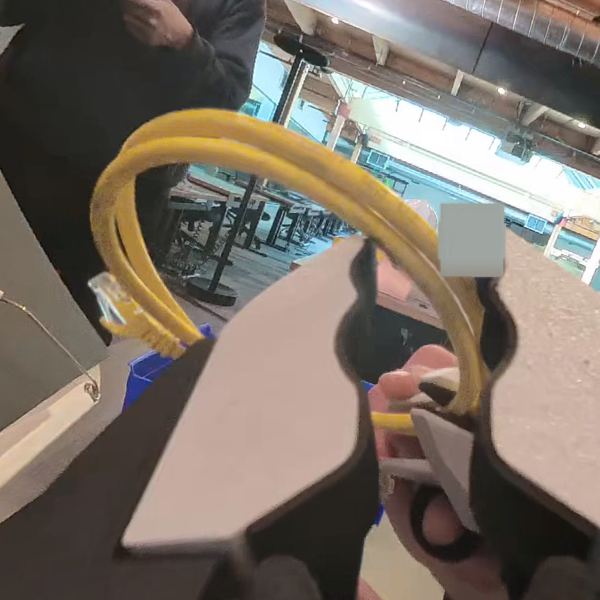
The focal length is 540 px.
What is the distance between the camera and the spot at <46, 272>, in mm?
402
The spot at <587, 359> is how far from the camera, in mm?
79
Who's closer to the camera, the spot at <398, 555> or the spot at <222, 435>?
spot at <222, 435>
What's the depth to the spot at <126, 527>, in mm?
71
